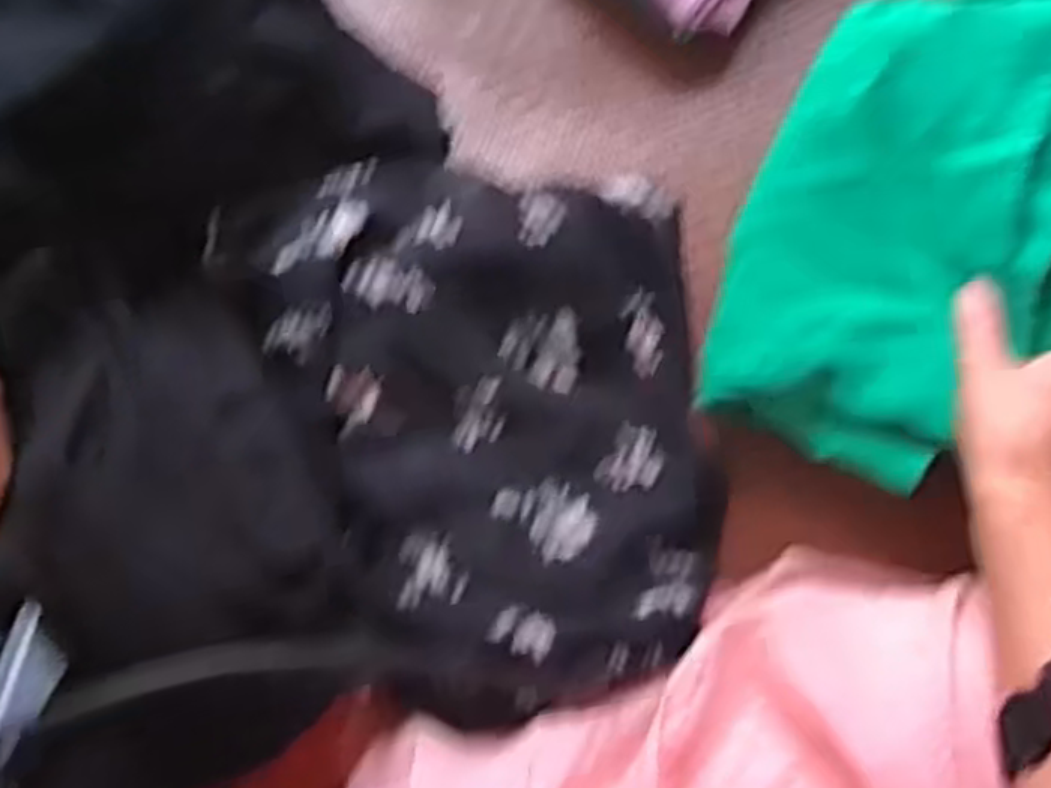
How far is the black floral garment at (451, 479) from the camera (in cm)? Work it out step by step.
Edge pixels: (393, 159), (616, 688)
True size ~ 27.0 cm
Apparent size = sqrt((616 - 393)**2 + (688 - 159)**2) = 574 px
Focal length ~ 1120 px
Distance from the camera = focal length * true size / apparent size = 1120 * 27.0 / 574 = 52.7 cm
